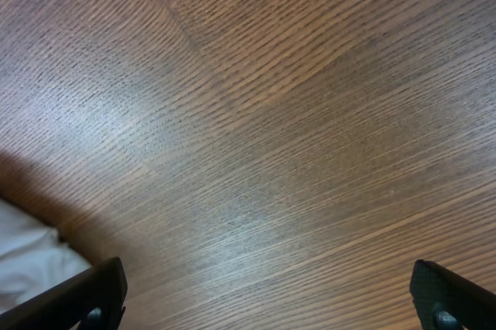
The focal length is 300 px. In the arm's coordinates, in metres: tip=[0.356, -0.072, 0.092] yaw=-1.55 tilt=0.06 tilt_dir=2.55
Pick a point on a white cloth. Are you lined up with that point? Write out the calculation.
White cloth: pixel (29, 261)
Going straight down, the gripper lands at: (281, 144)
Gap right in the picture ≈ -0.206 m
Gap up in the picture ≈ -0.108 m
Picture right, in the arm's axes = (cos(yaw), sin(yaw)) = (cos(-1.55), sin(-1.55)) = (0.021, -1.000)
Picture up, in the arm's axes = (-sin(yaw), cos(yaw)) = (1.000, 0.021)
Move = gap right · picture right + gap up · picture up = -0.206 · (0.021, -1.000) + (-0.108) · (1.000, 0.021) = (-0.112, 0.204) m
Goal = tip + move = (0.356, -0.072) + (-0.112, 0.204) = (0.244, 0.132) m
Distance to move = √((-0.112)² + 0.204²) = 0.233 m
Lined up (within 0.02 m)? 0.233 ≥ 0.02, so no
